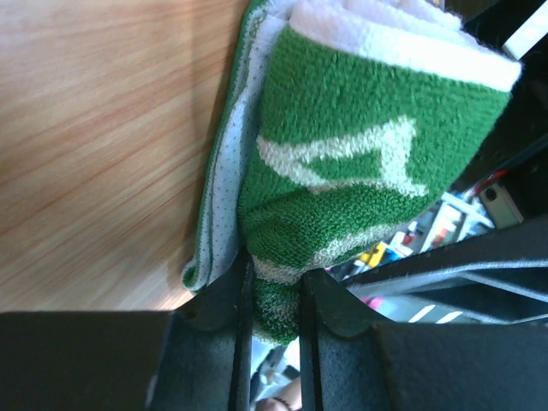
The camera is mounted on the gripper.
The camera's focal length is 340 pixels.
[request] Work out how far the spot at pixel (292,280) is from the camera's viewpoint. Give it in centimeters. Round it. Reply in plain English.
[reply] 11 cm.
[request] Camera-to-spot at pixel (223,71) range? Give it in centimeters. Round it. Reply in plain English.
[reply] That's 9 cm.
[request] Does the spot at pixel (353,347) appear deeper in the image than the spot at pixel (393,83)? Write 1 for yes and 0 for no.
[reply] 0
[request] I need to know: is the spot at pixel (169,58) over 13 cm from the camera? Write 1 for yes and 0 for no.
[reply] 0
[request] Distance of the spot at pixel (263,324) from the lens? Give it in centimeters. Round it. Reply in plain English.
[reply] Its depth is about 12 cm.
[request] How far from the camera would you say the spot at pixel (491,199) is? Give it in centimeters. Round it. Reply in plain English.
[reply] It's 15 cm away.
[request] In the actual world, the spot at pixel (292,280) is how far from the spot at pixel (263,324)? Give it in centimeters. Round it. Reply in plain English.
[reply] Around 2 cm.
